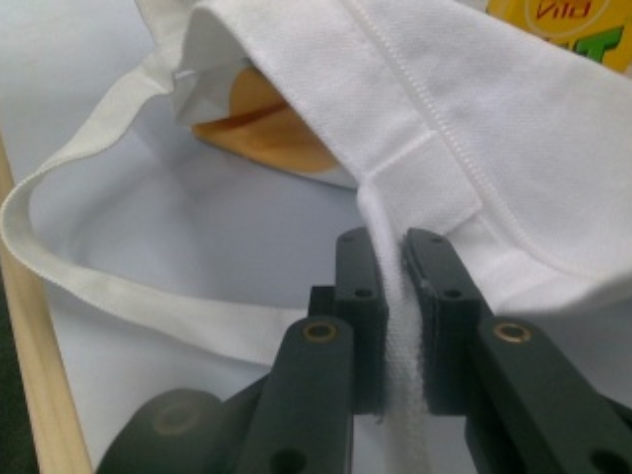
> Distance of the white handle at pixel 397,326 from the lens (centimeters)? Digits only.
8.6
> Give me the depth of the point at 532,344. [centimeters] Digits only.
6.3
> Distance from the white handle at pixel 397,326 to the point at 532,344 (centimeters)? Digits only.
2.8
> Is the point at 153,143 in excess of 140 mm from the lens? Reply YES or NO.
YES
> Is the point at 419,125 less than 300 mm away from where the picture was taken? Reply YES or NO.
YES
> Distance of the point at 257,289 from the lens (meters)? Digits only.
0.207
